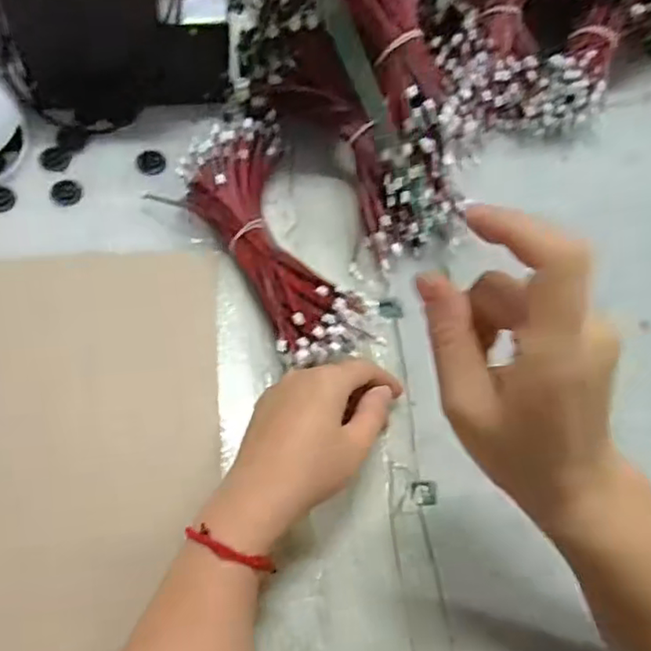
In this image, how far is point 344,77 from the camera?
19.55 inches

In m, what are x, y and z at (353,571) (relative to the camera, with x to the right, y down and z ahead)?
(0.017, 0.161, 0.373)

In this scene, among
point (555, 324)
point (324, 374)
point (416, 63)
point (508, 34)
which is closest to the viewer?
point (555, 324)

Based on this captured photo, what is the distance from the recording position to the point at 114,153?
1.664ft

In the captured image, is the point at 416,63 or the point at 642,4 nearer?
the point at 416,63

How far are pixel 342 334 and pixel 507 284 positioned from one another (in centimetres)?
16.2

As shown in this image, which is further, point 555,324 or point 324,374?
point 324,374

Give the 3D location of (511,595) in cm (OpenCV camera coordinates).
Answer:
(11.7, 17.5, 38.1)

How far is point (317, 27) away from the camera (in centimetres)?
48.4

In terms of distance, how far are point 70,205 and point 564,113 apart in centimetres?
42.4

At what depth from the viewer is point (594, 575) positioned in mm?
299

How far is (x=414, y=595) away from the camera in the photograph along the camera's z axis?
37.1 cm

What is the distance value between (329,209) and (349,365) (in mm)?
176

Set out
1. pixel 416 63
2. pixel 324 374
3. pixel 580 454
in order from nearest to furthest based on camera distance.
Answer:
pixel 580 454, pixel 324 374, pixel 416 63

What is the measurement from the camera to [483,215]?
0.246m

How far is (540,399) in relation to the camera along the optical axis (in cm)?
24.5

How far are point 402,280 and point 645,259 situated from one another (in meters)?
0.205

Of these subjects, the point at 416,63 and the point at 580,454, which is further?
the point at 416,63

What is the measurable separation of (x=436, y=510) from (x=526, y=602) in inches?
3.04

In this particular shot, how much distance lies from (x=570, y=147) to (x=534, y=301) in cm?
41.3

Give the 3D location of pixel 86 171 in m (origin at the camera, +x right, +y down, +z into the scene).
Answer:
(-0.200, -0.124, 0.494)

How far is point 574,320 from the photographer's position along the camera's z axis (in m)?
0.240

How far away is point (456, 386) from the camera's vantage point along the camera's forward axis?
0.269 m
